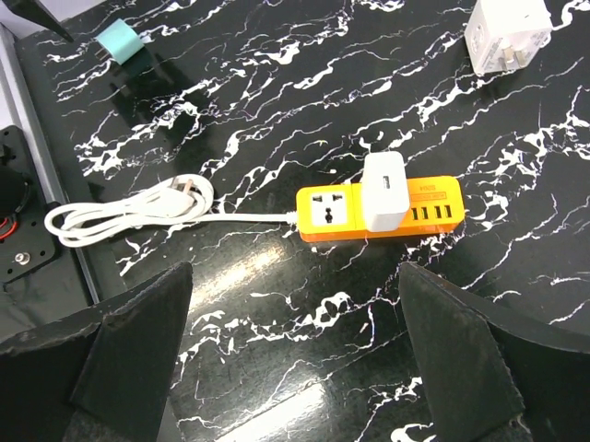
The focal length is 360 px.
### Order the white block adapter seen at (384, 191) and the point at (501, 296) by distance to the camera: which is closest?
It's the white block adapter seen at (384, 191).

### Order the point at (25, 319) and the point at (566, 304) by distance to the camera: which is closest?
It's the point at (566, 304).

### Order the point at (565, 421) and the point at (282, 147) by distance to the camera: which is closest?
It's the point at (565, 421).

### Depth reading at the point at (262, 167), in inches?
Somewhere near 16.1 in.

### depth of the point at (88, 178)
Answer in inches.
I'd estimate 17.0 in.

